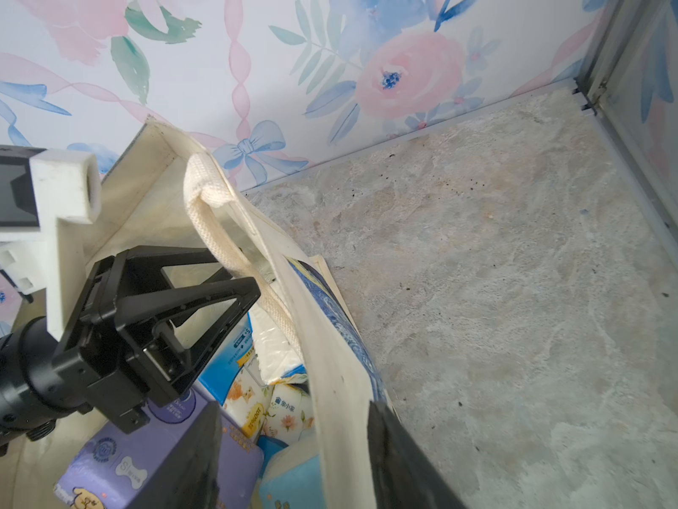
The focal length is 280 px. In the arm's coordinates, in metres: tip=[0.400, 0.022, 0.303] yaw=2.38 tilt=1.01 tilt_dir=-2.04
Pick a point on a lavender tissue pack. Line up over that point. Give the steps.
Lavender tissue pack: at (130, 457)
Where the gripper would land: (404, 416)
Error right in the image ≈ -0.179 m
Error up in the image ≈ -0.028 m
Image right, in the arm's axes = (cos(yaw), sin(yaw)) = (cos(2.38), sin(2.38)) = (-0.724, 0.690)
Image up, in the arm's axes = (-sin(yaw), cos(yaw)) = (-0.690, -0.724)
Move = error right × image right + error up × image up = -0.179 × (-0.724, 0.690) + (-0.028) × (-0.690, -0.724) = (0.149, -0.103) m
Goal = tip + move = (0.400, 0.022) + (0.149, -0.103) = (0.549, -0.081) m
Length of the move = √(0.149² + (-0.103)²) = 0.181 m
Lined up before the move (within 0.02 m)? 0.181 ≥ 0.02, so no
